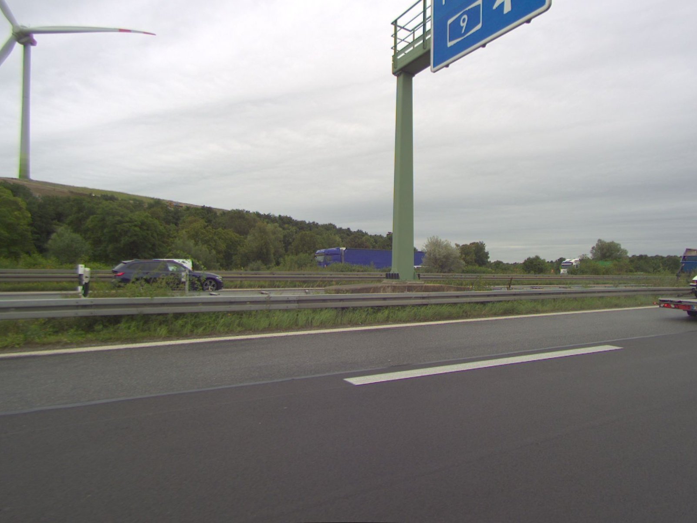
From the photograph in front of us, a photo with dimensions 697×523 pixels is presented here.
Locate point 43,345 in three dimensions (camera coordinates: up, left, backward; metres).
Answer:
(-1.29, 4.88, -6.89)

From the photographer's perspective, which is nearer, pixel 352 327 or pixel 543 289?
pixel 352 327

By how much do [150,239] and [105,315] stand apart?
5962 cm

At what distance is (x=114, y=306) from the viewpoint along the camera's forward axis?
782 cm

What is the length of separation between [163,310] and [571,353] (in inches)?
299

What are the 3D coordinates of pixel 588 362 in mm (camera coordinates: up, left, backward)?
(-1457, -3597, -6387)

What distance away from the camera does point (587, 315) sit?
1230 cm

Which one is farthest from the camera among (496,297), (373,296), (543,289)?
(543,289)

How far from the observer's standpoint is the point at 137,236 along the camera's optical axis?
190ft

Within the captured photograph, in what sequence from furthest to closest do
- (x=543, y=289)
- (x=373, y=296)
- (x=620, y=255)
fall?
1. (x=620, y=255)
2. (x=543, y=289)
3. (x=373, y=296)

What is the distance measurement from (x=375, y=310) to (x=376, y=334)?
2.50 metres

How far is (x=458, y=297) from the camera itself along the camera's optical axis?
1261 cm

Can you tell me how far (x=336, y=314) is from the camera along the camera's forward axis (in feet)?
33.5

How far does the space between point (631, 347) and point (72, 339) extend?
980 centimetres

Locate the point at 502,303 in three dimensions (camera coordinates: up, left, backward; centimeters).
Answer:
(-125, -478, -1325)

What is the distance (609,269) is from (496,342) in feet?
185

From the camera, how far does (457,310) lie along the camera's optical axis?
12.3m

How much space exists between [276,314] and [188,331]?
1.87 m

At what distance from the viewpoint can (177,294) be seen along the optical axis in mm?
8390

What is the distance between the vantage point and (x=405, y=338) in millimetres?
8221

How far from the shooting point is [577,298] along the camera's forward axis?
1577 centimetres

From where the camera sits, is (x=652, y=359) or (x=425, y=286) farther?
(x=425, y=286)

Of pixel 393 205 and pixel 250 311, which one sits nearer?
pixel 250 311
